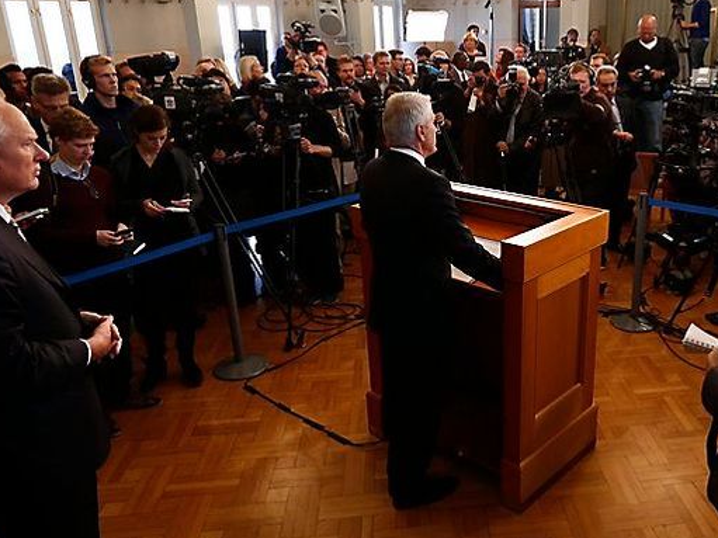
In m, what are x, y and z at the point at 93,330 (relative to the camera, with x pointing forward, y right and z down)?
(2.08, -0.76, 0.17)

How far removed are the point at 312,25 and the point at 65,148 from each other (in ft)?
35.9

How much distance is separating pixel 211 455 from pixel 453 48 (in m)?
13.2

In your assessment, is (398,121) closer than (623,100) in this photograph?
Yes

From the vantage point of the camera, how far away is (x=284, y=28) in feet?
43.8

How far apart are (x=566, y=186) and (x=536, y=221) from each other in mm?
2578

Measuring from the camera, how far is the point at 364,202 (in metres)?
2.41

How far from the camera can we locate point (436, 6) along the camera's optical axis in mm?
14590

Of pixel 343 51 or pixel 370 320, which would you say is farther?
pixel 343 51

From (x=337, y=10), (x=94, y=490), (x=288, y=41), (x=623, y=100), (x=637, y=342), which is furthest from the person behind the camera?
(x=337, y=10)

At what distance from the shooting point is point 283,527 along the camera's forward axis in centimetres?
284

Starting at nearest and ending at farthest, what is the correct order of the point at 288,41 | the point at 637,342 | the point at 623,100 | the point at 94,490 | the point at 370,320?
the point at 94,490, the point at 370,320, the point at 637,342, the point at 623,100, the point at 288,41

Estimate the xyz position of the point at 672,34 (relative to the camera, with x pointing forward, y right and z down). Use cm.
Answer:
(1085, 589, -443)

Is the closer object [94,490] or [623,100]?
[94,490]

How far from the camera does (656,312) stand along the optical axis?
167 inches

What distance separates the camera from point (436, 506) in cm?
281

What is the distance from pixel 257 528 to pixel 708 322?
3.11 metres

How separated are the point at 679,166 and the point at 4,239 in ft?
13.5

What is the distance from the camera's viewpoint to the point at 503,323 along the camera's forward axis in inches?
96.2

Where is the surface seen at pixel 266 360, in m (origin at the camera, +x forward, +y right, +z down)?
(4.21, -0.54, 0.56)

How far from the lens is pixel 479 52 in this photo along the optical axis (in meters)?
8.94

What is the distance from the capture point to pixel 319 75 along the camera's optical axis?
5508mm

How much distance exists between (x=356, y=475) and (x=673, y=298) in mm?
2842
